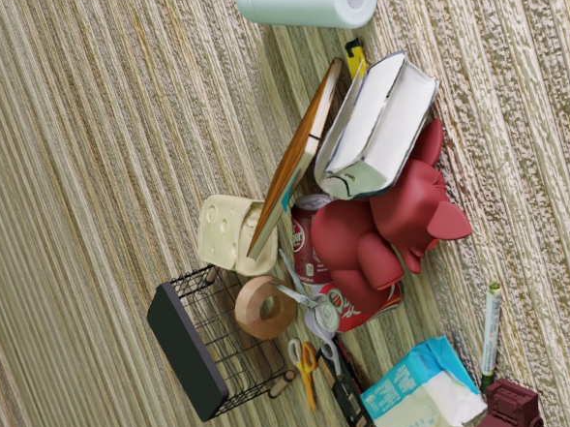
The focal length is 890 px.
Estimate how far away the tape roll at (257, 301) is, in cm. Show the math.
Opposite edges: (243, 285), (283, 333)
True size parallel to the image plane ≈ 9.2 cm
Size in pixels = √((283 − 243)² + (333 − 285)²) = 62 px
Distance from the camera = focal length × true size ÷ size in pixels = 890 × 9.2 ÷ 62 = 132.1 cm
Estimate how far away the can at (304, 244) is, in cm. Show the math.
Opposite edges: (316, 193), (315, 292)
True size parallel to the image plane ≈ 13.2 cm
Size in pixels = √((316 − 315)² + (292 − 193)²) = 99 px
Distance from the camera = focal length × true size ÷ size in pixels = 890 × 13.2 ÷ 99 = 118.7 cm
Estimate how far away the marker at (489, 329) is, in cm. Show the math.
Opposite edges: (494, 281), (486, 387)
True size parallel to the image plane ≈ 12.3 cm
Size in pixels = √((494 − 486)² + (387 − 281)²) = 106 px
Distance from the camera = focal length × true size ÷ size in pixels = 890 × 12.3 ÷ 106 = 103.3 cm
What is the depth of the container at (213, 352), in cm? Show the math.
Opposite edges: (181, 275), (250, 399)
True size parallel to the image plane ≈ 23.0 cm
Size in pixels = √((250 − 181)² + (399 − 275)²) = 142 px
Distance from the camera = focal length × true size ÷ size in pixels = 890 × 23.0 ÷ 142 = 144.2 cm
